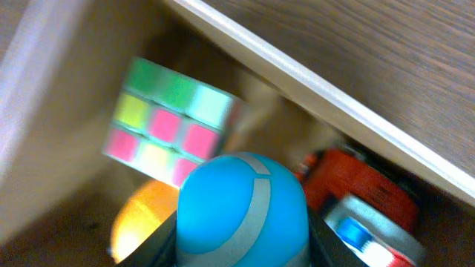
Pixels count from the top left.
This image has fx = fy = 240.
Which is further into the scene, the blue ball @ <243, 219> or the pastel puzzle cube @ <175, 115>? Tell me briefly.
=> The pastel puzzle cube is more distant.
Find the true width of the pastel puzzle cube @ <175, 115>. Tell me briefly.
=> It measures about 6.0 cm.
